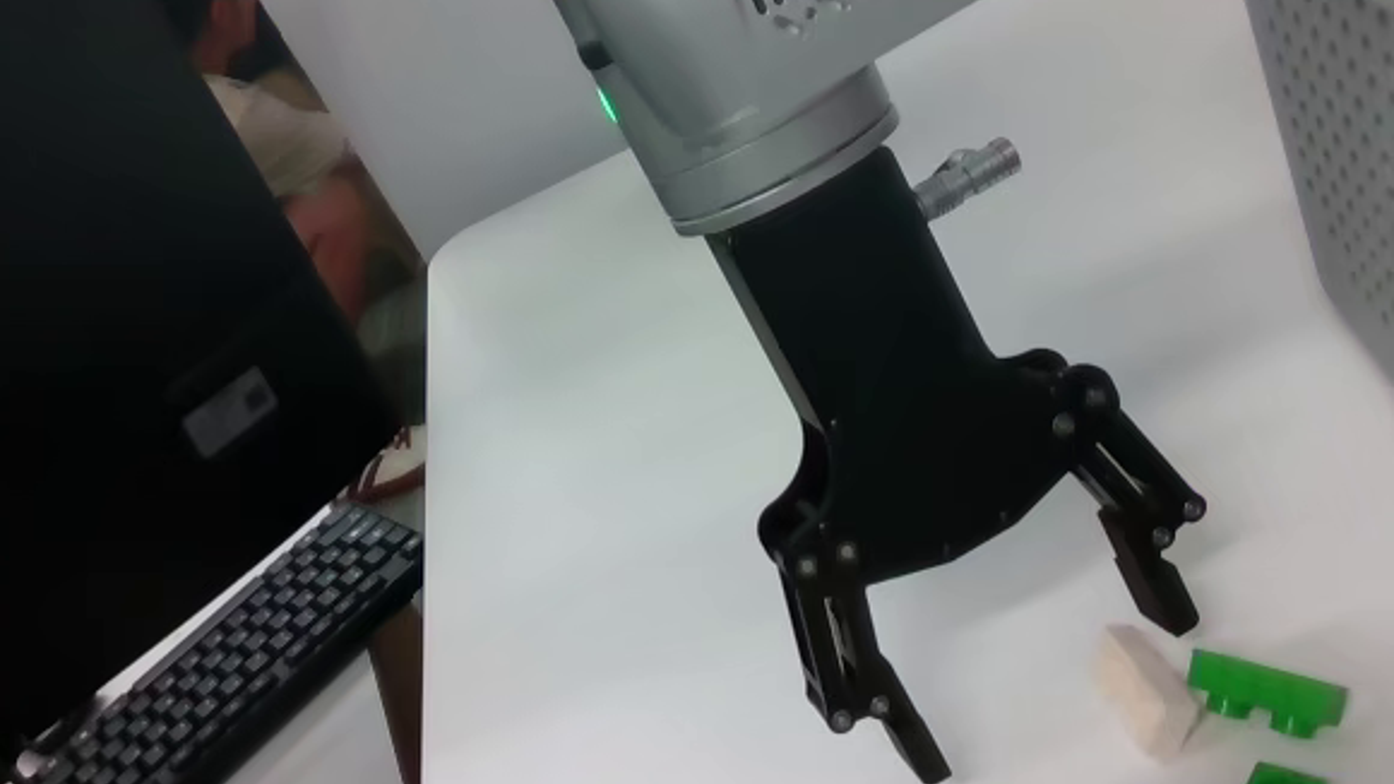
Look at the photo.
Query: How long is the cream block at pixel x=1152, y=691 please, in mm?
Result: Around 38 millimeters.
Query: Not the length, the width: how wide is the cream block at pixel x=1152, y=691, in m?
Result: Around 0.019 meters.
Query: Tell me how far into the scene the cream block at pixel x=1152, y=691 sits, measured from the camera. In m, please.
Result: Around 0.364 meters.
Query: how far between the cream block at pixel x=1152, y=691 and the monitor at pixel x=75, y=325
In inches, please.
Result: Around 21.0 inches.
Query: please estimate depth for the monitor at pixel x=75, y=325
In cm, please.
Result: Around 70.5 centimeters.
